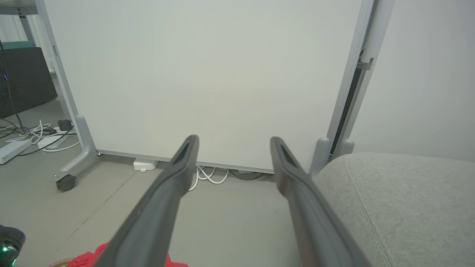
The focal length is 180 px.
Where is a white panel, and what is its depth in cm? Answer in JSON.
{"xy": [207, 74], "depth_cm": 59.0}
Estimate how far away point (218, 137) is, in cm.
69.4
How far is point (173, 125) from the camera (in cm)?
70.0
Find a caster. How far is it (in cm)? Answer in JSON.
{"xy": [66, 183], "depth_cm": 69.1}
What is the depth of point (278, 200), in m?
0.69
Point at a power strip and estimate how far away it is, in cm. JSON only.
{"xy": [144, 164], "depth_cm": 82.3}
